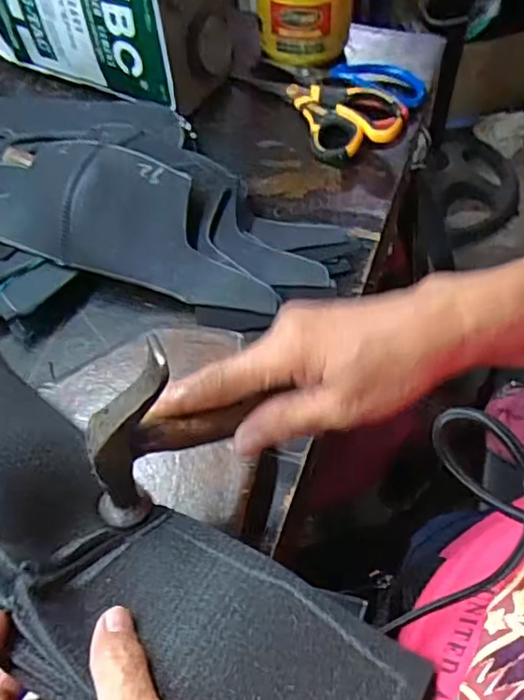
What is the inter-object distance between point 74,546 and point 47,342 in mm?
208

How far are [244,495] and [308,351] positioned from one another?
0.359ft

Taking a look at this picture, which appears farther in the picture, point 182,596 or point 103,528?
point 103,528

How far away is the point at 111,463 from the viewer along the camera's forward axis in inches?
11.30

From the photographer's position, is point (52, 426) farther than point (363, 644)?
Yes

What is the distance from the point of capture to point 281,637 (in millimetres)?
248

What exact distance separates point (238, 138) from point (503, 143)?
138.6 cm

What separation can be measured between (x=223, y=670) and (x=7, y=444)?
0.537 ft

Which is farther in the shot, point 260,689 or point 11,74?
point 11,74

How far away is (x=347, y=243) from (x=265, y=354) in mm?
234

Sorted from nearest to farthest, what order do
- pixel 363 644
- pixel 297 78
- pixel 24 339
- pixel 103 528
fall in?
pixel 363 644, pixel 103 528, pixel 24 339, pixel 297 78

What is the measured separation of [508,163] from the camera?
5.522ft

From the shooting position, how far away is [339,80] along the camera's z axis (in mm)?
644

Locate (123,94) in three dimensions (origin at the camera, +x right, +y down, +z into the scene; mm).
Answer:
(-132, -237, 650)

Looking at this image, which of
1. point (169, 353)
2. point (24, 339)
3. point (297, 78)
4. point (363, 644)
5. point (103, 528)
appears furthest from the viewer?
point (297, 78)

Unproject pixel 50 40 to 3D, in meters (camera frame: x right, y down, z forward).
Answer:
(-0.201, -0.285, 0.658)

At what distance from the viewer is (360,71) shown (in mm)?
659

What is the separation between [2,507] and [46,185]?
0.30 metres

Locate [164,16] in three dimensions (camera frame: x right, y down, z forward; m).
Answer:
(-0.084, -0.281, 0.600)

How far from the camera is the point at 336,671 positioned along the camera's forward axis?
23.9 cm

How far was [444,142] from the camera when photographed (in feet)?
5.57

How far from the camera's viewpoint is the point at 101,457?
0.28m

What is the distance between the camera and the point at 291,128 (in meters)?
0.62
